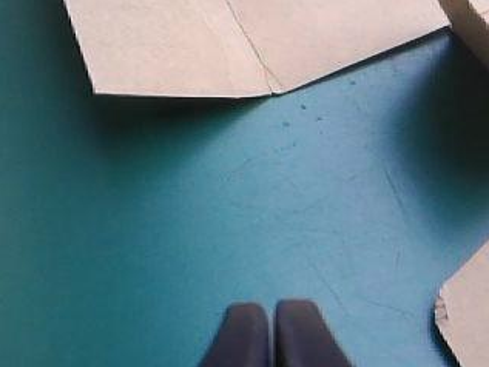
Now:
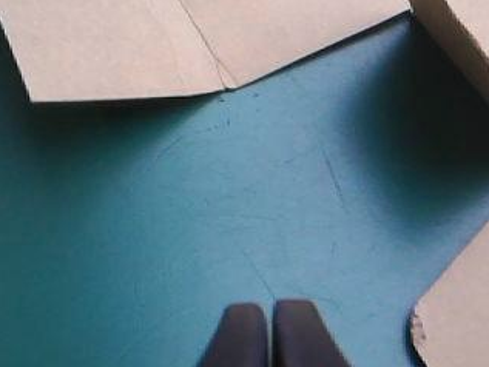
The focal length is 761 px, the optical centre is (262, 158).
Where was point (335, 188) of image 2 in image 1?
[376, 187]
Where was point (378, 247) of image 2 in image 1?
[416, 241]
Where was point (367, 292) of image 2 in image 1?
[404, 281]
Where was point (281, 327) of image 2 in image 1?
on the gripper
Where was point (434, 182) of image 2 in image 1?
[470, 182]
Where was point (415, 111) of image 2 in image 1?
[454, 117]
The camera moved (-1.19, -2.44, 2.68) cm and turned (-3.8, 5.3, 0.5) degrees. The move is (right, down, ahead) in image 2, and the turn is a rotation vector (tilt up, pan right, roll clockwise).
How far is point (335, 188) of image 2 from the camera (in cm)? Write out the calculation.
In image 1: (376, 187)
Lens distortion: small
With the camera's turn undone = (376, 187) rotated by (3.8, -5.3, -0.5) degrees = (305, 136)
Parallax in y = 136 − 188 = -52 px
Pixels from centre = 136 − 158 = -22 px
Depth = (focal length × move down − pixels from centre × move ahead) / parallax = (761 × (-2.44) − (-22) × 2.68) / (-52) = (-1856.84 − (-58.96)) / (-52) = -1797.88 / (-52) = 34.6 cm
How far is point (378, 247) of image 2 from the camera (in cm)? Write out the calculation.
In image 1: (416, 241)
Lens distortion: small
With the camera's turn undone = (416, 241) rotated by (3.8, -5.3, -0.5) degrees = (344, 188)
Parallax in y = 188 − 247 = -59 px
Pixels from centre = 188 − 158 = 30 px
Depth = (focal length × move down − pixels from centre × move ahead) / parallax = (761 × (-2.44) − 30 × 2.68) / (-59) = (-1856.84 − 80.4) / (-59) = -1937.24 / (-59) = 32.8 cm
